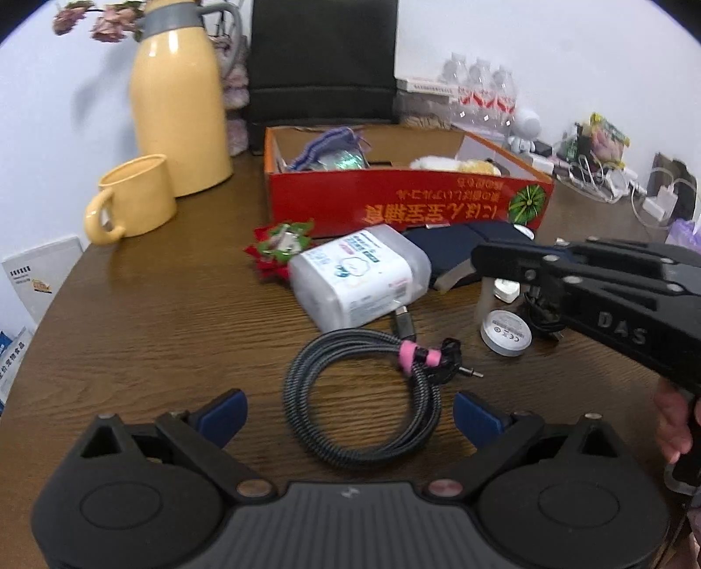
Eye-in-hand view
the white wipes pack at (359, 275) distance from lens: 20.5 cm.
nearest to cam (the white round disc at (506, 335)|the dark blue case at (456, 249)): The white round disc.
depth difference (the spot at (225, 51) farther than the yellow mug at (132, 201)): 8.1 cm.
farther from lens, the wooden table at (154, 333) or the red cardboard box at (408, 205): The red cardboard box.
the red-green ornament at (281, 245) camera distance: 24.9 cm.
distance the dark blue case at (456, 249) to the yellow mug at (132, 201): 35.3 cm.
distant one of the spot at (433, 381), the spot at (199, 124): The spot at (199, 124).
